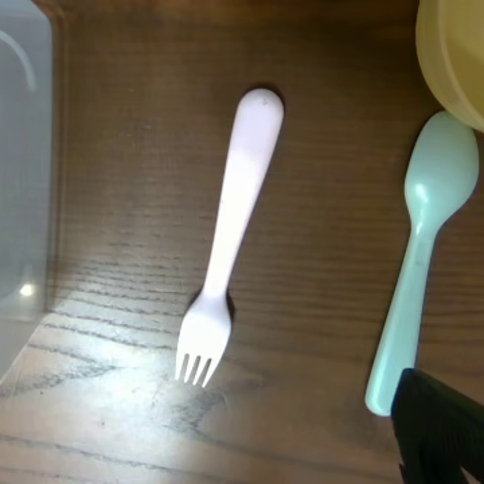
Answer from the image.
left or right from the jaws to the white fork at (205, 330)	Right.
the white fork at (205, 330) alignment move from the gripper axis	1.3 cm to the right, 6.5 cm down.
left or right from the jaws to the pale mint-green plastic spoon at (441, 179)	Right.
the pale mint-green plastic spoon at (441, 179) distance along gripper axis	12.5 cm.
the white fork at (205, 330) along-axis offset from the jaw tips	11.5 cm.
